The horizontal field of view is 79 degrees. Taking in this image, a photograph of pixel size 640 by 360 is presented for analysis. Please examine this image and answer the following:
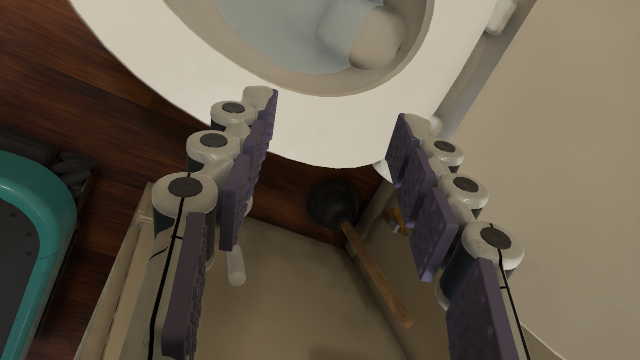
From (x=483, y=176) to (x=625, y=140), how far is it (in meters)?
0.120

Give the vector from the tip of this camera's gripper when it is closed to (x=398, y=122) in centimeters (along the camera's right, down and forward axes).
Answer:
(2.6, -1.0, 0.9)

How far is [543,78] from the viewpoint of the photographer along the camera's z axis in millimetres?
368

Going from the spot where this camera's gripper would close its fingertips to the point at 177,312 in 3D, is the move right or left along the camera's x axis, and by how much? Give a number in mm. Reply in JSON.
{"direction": "left", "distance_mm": 29}

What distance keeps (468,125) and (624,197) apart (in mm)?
171

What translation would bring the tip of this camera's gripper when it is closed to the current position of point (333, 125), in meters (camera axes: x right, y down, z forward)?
(0.010, -0.048, 0.284)

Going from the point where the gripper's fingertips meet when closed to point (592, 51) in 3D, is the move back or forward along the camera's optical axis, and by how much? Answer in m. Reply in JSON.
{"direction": "forward", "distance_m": 0.188}

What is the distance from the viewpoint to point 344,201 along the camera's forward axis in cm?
90.9

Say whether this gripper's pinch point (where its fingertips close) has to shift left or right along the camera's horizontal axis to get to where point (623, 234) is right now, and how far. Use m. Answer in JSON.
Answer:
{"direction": "right", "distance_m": 0.210}

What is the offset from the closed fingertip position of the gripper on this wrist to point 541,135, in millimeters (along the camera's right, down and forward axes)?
(194, -27, 203)

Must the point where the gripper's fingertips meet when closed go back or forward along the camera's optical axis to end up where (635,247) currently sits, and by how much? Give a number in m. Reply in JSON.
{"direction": "forward", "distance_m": 0.120}

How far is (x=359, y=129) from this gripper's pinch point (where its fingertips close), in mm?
300

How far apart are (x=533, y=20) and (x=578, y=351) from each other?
0.311 metres

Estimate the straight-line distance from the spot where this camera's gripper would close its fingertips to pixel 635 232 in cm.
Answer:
25.1

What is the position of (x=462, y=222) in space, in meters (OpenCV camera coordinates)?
(0.039, 0.012, 0.108)

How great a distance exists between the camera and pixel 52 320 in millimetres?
919

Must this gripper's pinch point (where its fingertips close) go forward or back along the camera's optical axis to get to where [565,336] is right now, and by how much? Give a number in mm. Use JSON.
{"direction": "forward", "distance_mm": 138}

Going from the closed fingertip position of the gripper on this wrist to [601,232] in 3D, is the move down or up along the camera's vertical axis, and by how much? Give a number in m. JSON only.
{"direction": "down", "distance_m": 0.052}

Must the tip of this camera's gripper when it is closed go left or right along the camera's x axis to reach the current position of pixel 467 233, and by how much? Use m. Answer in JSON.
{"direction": "right", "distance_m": 0.032}

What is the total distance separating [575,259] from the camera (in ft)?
0.976
